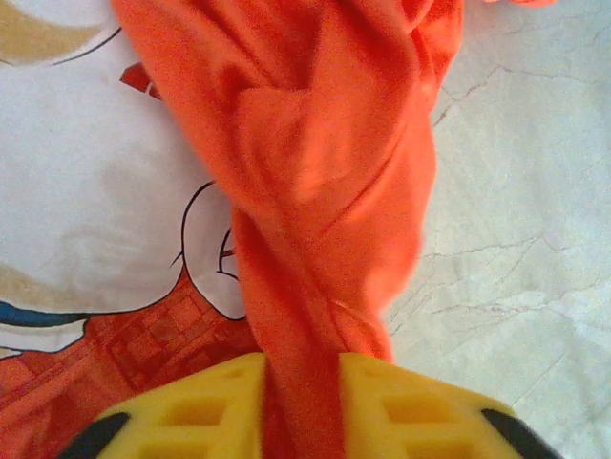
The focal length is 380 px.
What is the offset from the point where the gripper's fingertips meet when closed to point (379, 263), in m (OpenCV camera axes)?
(0.019, -0.027, 0.000)

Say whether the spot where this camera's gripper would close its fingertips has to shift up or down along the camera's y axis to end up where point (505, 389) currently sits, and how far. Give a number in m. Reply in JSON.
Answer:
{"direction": "down", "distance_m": 0.041}

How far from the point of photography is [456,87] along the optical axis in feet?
0.51

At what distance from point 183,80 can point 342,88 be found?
0.122 feet

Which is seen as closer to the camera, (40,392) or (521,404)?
(40,392)

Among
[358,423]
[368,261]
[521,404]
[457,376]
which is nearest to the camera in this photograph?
[358,423]

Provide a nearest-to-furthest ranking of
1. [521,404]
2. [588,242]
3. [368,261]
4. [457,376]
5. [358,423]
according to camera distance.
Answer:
1. [358,423]
2. [368,261]
3. [457,376]
4. [521,404]
5. [588,242]

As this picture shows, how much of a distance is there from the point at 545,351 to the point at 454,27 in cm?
16.6

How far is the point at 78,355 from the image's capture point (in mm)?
88

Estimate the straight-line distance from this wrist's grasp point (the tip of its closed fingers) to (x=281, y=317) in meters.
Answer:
0.01

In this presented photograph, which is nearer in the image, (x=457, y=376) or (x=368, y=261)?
(x=368, y=261)

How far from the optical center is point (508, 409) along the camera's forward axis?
64mm

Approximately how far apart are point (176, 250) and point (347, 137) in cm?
5.4

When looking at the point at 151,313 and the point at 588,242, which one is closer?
the point at 151,313

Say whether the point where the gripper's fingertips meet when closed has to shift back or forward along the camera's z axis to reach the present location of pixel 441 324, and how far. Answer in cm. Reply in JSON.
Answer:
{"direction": "forward", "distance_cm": 6.2}

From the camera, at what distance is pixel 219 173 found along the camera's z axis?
0.09 m

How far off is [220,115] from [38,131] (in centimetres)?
4.2

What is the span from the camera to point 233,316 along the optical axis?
0.11 metres

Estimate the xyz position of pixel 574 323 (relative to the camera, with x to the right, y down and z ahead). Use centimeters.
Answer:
(15.3, 5.2, 20.7)

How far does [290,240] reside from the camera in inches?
3.52

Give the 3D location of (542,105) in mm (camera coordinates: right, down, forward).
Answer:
(123, -63, 188)

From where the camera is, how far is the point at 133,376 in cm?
9.3

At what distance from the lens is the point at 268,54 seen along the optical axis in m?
0.09

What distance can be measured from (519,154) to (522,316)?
79mm

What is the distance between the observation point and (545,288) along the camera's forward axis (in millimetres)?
192

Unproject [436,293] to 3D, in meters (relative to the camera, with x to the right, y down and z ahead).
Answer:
(0.056, 0.025, 0.153)
